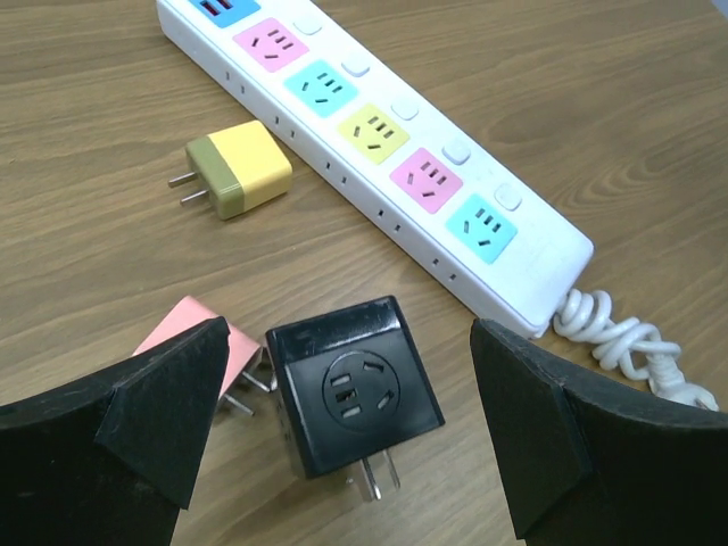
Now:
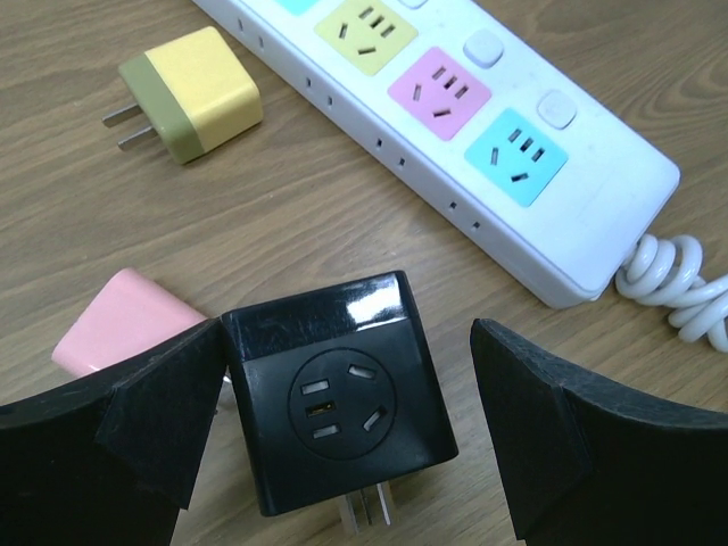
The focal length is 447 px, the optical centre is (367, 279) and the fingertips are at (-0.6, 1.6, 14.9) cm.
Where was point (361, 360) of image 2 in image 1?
[371, 359]
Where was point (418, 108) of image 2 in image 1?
[411, 189]
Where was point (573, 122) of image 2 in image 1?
[520, 206]
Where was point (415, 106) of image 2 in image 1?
[409, 188]
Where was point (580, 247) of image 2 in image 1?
[529, 294]
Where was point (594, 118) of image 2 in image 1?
[533, 204]
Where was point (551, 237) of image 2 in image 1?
[508, 286]
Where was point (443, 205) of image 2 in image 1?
[427, 261]
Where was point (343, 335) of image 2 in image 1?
[357, 342]
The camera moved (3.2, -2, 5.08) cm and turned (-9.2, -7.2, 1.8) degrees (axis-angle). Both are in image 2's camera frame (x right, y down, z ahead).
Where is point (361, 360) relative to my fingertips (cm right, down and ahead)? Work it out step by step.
Match in image 1: (371, 359)
Lens distortion: small
With the camera's turn undone = (371, 359) rotated by (9.2, 7.2, -1.8) degrees = (429, 286)
Disparity in y = 286 − 360 = -74 px
Pixels from centre = 286 − 279 = 7 px
Depth = (focal length × move down − pixels from centre × move ahead) / disparity = (447 × (-2) − 7 × 5.08) / (-74) = (-894 − 35.56) / (-74) = -929.56 / (-74) = 12.6 cm
Right of the camera = (x − centre x) × depth / focal length = (361 − 367) × 12.6 / 447 = -0.2 cm
Down from the camera = (y − centre y) × depth / focal length = (360 − 279) × 12.6 / 447 = 2.3 cm
Offset = (right, down, depth) − fingertips = (-0.2, 2.3, 12.6) − (-0.6, 1.6, 14.9) = (0.4, 0.7, -2.3) cm
Between the fingers? maybe
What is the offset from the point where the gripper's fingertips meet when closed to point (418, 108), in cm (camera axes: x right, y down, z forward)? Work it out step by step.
Match in image 1: (411, 189)
Lens distortion: small
With the camera's turn undone = (411, 189) rotated by (9.2, 7.2, -1.8) degrees = (468, 106)
Disparity in x = 468 − 418 = 50 px
Pixels from centre = 468 − 367 = 101 px
Depth = (focal length × move right − pixels from centre × move ahead) / disparity = (447 × 3.2 − 101 × 5.08) / 50 = (1430.4 − 513.08) / 50 = 917.32 / 50 = 18.3 cm
Right of the camera = (x − centre x) × depth / focal length = (418 − 367) × 18.3 / 447 = 2.1 cm
Down from the camera = (y − centre y) × depth / focal length = (108 − 279) × 18.3 / 447 = -7.0 cm
Offset = (right, down, depth) − fingertips = (2.1, -7.0, 18.3) − (-0.6, 1.6, 14.9) = (2.7, -8.6, 3.4) cm
Between the fingers? no
